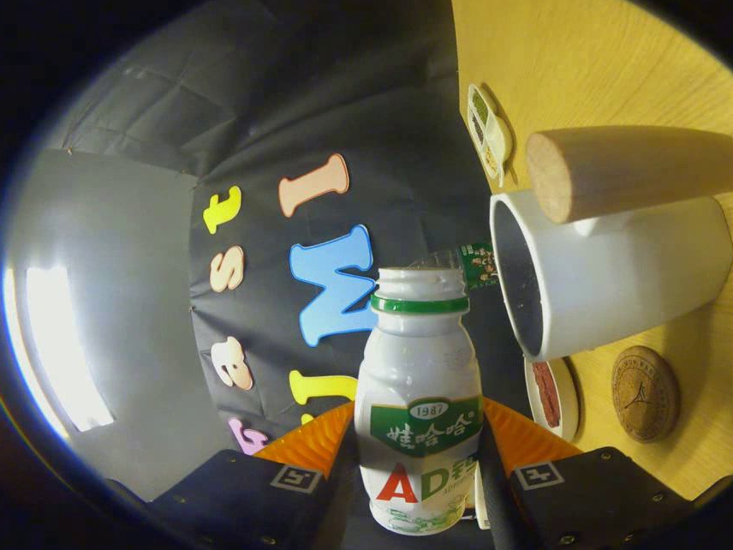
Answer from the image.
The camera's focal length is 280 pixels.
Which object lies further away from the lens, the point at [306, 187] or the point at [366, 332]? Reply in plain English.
Out of the point at [306, 187] and the point at [366, 332], the one further from the camera is the point at [306, 187].
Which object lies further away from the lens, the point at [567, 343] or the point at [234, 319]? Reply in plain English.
Out of the point at [567, 343] and the point at [234, 319], the one further from the camera is the point at [234, 319].
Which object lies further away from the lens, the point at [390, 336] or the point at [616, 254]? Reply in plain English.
Out of the point at [390, 336] and the point at [616, 254], the one further from the camera is the point at [390, 336].
